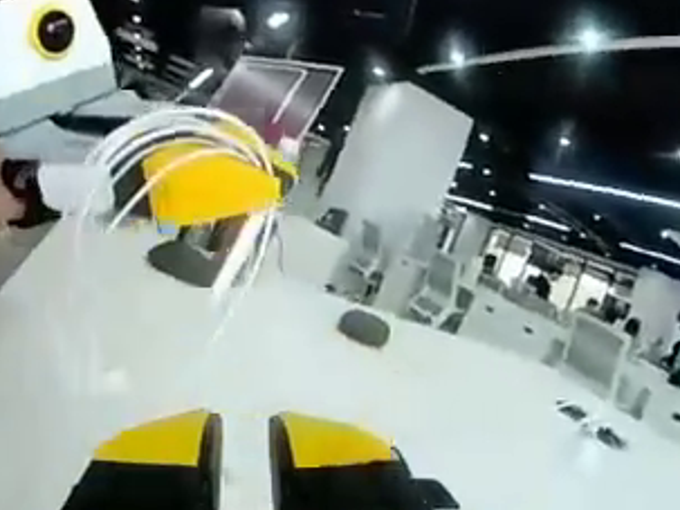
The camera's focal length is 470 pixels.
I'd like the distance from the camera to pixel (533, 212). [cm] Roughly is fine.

Roughly 587cm.

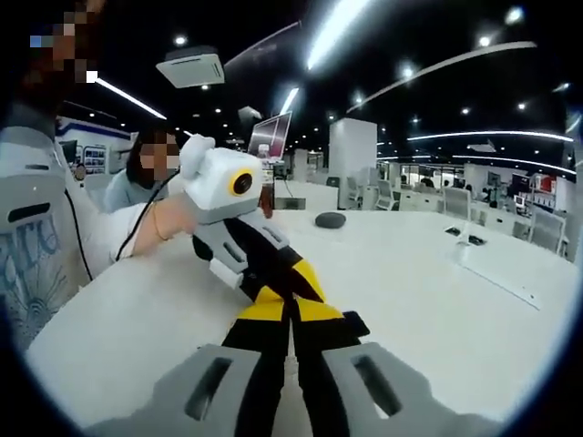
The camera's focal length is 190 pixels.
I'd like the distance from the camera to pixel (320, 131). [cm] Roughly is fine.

Roughly 524cm.

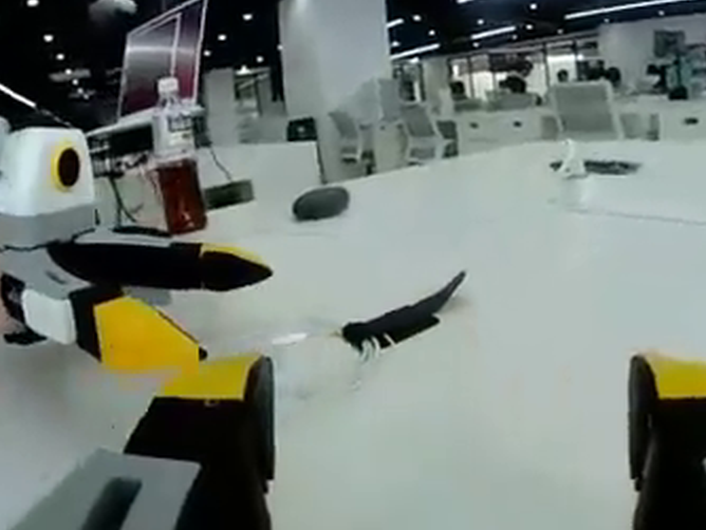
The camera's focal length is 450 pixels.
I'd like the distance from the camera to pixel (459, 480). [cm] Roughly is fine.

Roughly 15cm.

